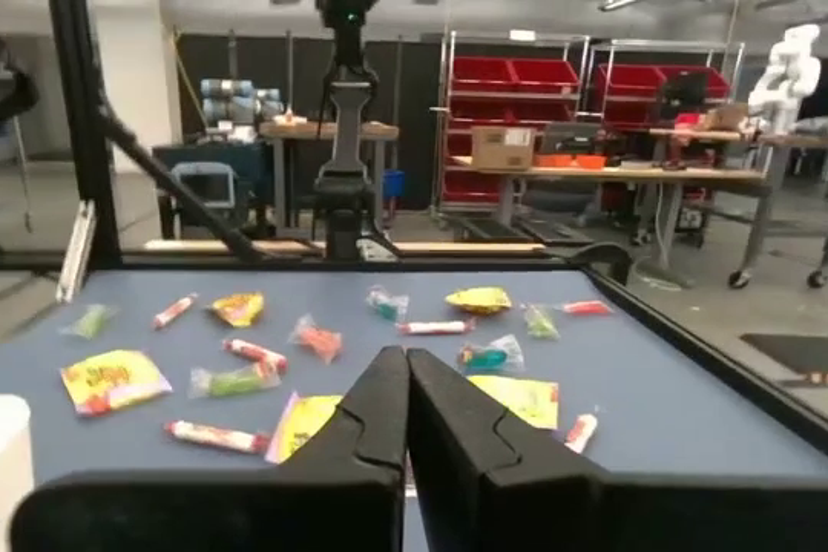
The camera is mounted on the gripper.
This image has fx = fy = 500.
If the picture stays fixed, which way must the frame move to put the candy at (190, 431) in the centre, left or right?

Left.

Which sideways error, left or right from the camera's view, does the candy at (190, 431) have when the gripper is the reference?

Left.

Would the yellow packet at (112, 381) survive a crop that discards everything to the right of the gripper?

Yes.

